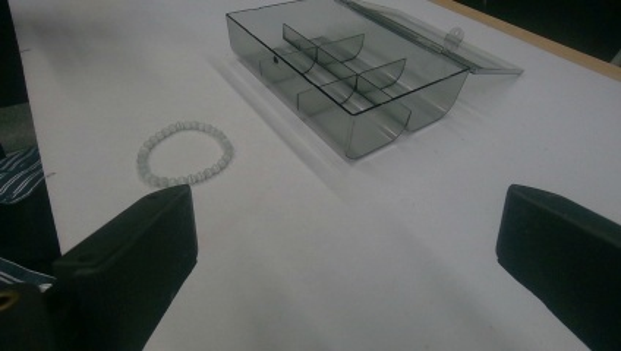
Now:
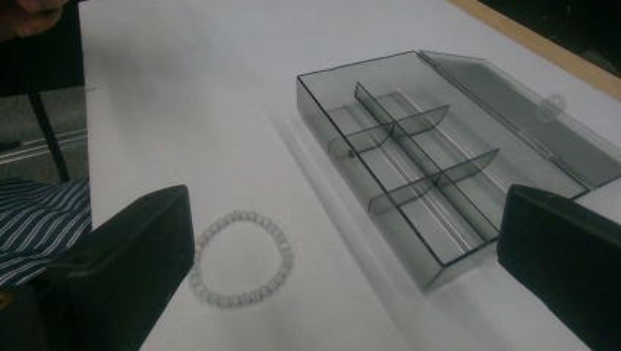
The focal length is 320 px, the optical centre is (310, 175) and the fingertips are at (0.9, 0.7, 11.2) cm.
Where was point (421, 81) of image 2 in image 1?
[339, 20]
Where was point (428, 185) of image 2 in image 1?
[348, 90]
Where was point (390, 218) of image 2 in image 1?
[321, 116]
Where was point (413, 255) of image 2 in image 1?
[341, 136]
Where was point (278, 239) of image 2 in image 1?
[219, 138]
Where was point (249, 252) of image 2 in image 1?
[194, 149]
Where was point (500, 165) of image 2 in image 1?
[408, 76]
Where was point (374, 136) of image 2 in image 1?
[302, 64]
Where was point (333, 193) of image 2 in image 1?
[268, 107]
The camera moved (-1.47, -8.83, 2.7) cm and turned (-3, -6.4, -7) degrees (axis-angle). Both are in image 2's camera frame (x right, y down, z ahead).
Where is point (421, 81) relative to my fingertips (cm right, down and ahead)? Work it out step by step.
Match in image 1: (339, 20)
Lens distortion: small
Corrected for the turn = (339, 20) rotated by (3, 6.4, 7) degrees = (398, 3)
Disparity in y = 3 − 81 = -78 px
Pixels from centre = 3 − 175 = -172 px
Depth = (focal length × move down − pixels from centre × move ahead) / disparity = (320 × (-8.83) − (-172) × 2.7) / (-78) = (-2825.6 − (-464.4)) / (-78) = -2361.2 / (-78) = 30.3 cm
Right of the camera = (x − centre x) × depth / focal length = (421 − 310) × 30.3 / 320 = 10.5 cm
Down from the camera = (y − centre y) × depth / focal length = (81 − 175) × 30.3 / 320 = -8.9 cm
Offset = (right, down, depth) − fingertips = (10.5, -8.9, 30.3) − (0.9, 0.7, 11.2) = (9.6, -9.6, 19.1) cm
Would closing now pinch that exact spot? no
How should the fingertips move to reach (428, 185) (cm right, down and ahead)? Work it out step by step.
Match in image 1: (348, 90)
Lens distortion: small
Corrected for the turn = (348, 90) rotated by (3, 6.4, 7) degrees = (397, 77)
Disparity in y = 77 − 185 = -108 px
Pixels from centre = 77 − 175 = -98 px
Depth = (focal length × move down − pixels from centre × move ahead) / disparity = (320 × (-8.83) − (-98) × 2.7) / (-108) = (-2825.6 − (-264.6)) / (-108) = -2561 / (-108) = 23.7 cm
Right of the camera = (x − centre x) × depth / focal length = (428 − 310) × 23.7 / 320 = 8.7 cm
Down from the camera = (y − centre y) × depth / focal length = (185 − 175) × 23.7 / 320 = 0.7 cm
Offset = (right, down, depth) − fingertips = (8.7, 0.7, 23.7) − (0.9, 0.7, 11.2) = (7.8, 0.0, 12.5) cm
Would closing now pinch that exact spot? no
